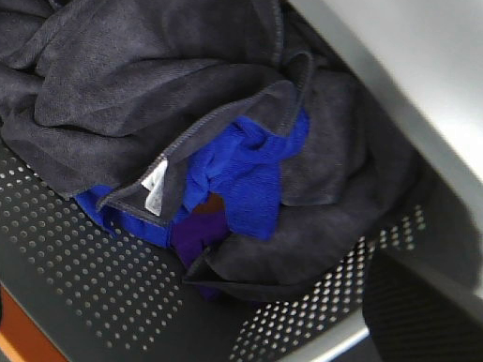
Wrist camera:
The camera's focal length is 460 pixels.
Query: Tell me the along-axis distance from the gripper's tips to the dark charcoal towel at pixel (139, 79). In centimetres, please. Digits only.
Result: 21.5
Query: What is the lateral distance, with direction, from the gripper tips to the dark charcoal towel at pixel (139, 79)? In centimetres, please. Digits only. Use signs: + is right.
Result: -2.7
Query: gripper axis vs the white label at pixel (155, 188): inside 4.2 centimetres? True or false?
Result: false
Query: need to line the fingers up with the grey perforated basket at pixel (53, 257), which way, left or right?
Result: left
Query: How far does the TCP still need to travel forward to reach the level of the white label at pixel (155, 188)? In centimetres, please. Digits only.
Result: 18.1
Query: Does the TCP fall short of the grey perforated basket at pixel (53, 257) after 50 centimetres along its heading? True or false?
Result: false
